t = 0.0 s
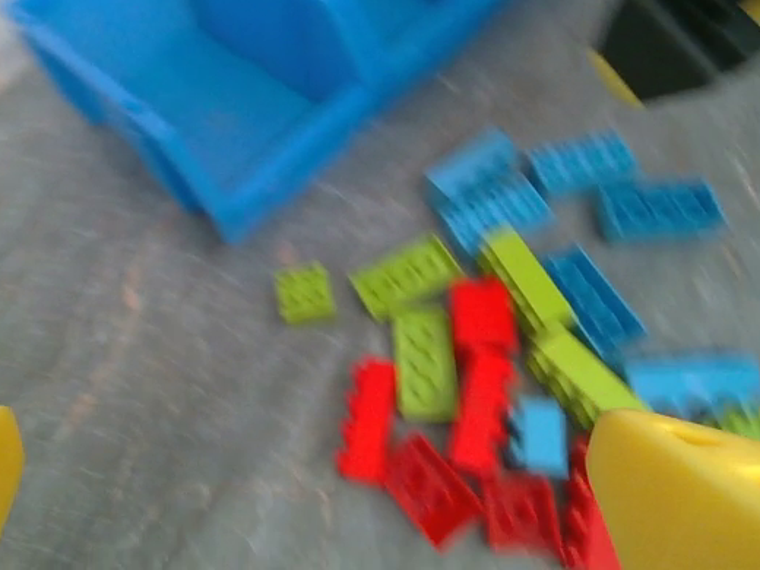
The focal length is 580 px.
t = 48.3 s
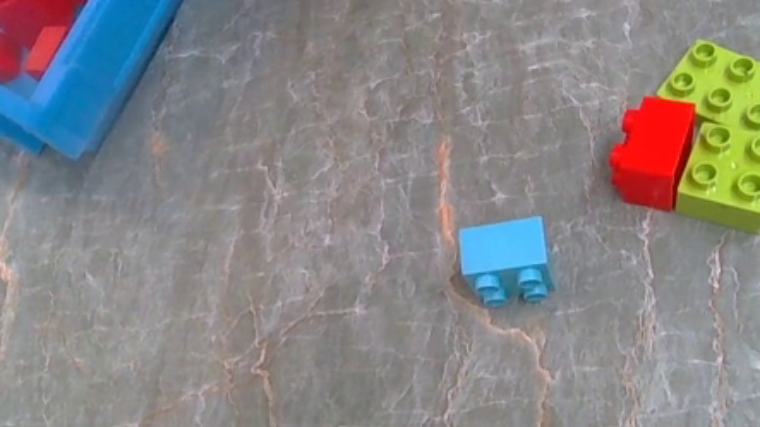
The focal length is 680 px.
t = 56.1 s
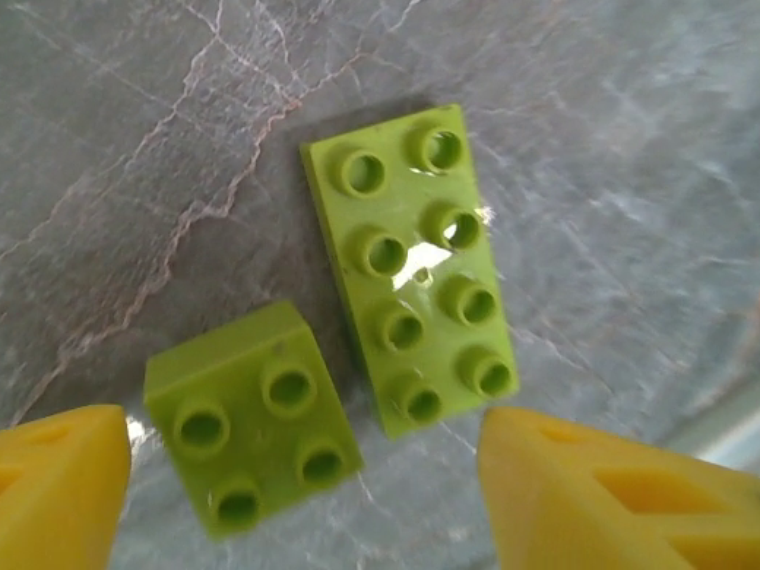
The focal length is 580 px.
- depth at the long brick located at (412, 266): 11.3 cm
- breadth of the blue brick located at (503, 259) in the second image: 3.2 cm
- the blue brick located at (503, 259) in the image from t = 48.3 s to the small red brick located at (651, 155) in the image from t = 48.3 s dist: 6.7 cm
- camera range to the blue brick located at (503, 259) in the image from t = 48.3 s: 25.1 cm
